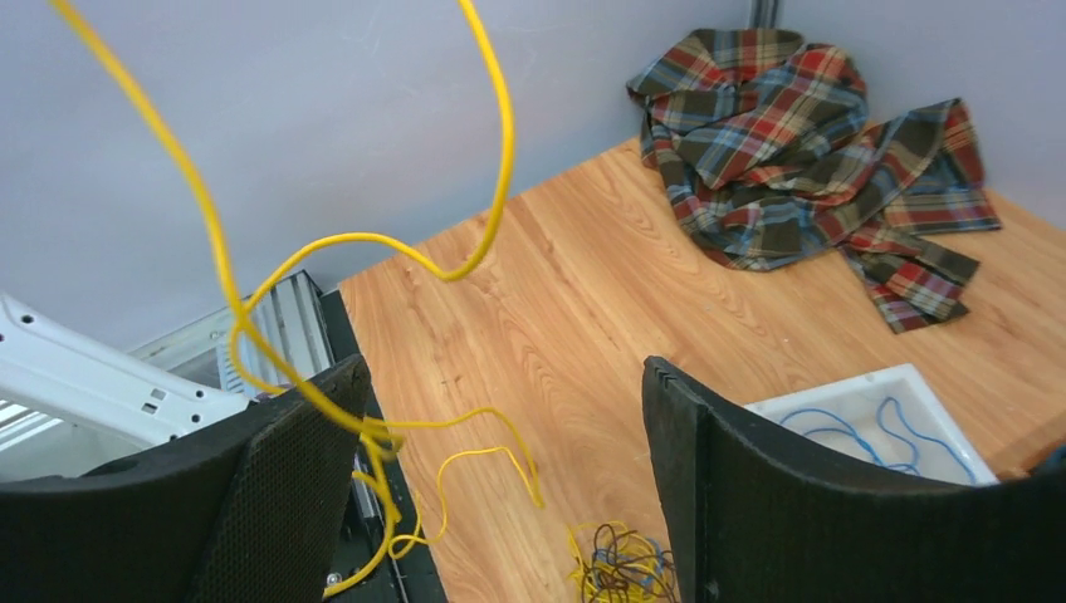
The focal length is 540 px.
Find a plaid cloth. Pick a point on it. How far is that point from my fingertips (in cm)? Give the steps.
Where the fingertips would meet: at (506, 369), depth ≈ 14.9 cm
Plaid cloth: at (793, 182), depth ≈ 59.9 cm
Ahead = object depth − fingertip depth = 59.9 − 14.9 = 45.0 cm
Right of the fingertips ≈ 30.2 cm
Down from the fingertips ≈ -14.8 cm
Straight-line distance = √(ahead² + right² + down²) = √(45.0² + 30.2² + (-14.8)²) = 56.2 cm
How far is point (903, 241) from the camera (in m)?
0.559
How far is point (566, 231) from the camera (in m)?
0.677
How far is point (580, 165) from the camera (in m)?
0.747
